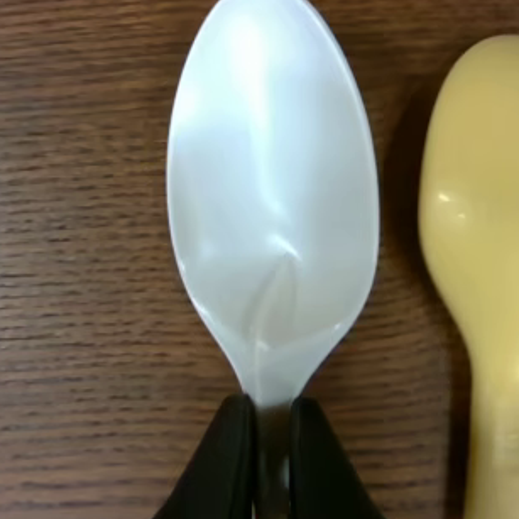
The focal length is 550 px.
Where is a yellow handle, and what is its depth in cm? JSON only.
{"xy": [506, 474], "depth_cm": 9.0}
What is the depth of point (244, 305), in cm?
9.2
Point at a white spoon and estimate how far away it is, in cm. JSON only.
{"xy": [269, 149], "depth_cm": 9.2}
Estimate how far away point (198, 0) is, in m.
0.102
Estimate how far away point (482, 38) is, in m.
0.099
